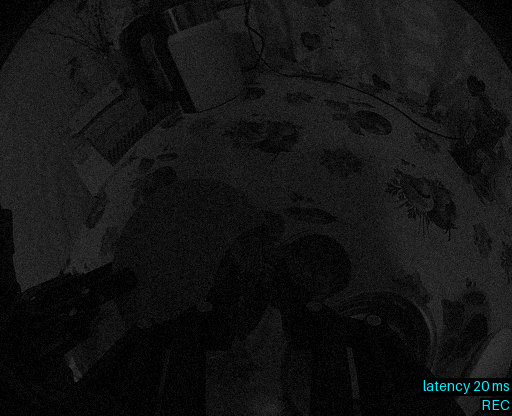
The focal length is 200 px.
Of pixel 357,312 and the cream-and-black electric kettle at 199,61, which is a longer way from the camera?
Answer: cream-and-black electric kettle at 199,61
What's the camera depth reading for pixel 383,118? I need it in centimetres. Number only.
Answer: 25
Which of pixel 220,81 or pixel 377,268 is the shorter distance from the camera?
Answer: pixel 377,268
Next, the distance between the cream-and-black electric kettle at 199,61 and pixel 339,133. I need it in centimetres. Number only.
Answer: 25
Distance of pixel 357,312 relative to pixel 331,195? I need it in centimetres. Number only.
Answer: 13
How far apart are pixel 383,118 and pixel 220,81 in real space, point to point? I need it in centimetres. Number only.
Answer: 28
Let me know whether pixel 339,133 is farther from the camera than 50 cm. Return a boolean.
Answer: False
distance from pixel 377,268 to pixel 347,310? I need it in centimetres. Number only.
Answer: 7
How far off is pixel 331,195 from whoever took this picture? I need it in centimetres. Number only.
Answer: 20
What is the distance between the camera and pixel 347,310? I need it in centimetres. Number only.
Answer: 12
